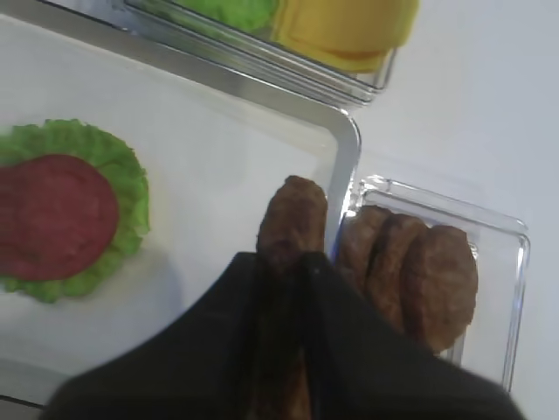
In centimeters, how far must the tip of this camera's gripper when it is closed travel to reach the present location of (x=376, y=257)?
16.3

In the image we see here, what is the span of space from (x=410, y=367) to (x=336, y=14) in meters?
0.302

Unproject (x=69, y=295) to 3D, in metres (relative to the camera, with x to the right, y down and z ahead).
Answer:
(-0.137, 0.063, 0.276)

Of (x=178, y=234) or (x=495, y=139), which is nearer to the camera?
(x=178, y=234)

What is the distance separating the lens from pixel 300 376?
0.363 ft

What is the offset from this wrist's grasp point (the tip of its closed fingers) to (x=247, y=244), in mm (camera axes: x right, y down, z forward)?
(-26, 11, 203)

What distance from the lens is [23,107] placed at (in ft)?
1.009

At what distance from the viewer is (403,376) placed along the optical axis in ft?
0.194

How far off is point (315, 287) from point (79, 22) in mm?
299

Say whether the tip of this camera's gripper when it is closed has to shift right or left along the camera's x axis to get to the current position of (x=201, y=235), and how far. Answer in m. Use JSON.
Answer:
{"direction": "left", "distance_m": 0.060}

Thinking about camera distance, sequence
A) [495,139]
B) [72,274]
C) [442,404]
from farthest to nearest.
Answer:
[495,139]
[72,274]
[442,404]

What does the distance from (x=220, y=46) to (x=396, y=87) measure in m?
0.161

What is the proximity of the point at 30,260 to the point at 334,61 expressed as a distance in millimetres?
241

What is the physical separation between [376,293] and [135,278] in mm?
168

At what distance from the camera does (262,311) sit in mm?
113

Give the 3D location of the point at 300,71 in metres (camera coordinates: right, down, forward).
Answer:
(0.013, -0.087, 0.297)

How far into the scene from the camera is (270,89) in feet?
1.071

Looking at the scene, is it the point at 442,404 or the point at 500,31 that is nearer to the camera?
the point at 442,404

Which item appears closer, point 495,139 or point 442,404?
point 442,404

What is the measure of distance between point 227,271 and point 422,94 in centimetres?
32.5

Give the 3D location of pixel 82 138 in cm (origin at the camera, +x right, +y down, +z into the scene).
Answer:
(-13.6, -3.9, 29.2)

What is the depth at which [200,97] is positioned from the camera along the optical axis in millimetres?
336

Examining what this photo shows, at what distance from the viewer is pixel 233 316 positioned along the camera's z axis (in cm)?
8.2

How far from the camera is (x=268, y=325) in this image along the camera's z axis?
0.112m

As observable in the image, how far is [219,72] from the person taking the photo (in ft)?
1.057

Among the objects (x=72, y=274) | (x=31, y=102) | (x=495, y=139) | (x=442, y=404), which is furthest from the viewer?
(x=495, y=139)

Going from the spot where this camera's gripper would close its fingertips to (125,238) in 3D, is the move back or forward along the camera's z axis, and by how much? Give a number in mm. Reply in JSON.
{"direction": "forward", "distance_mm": 162}
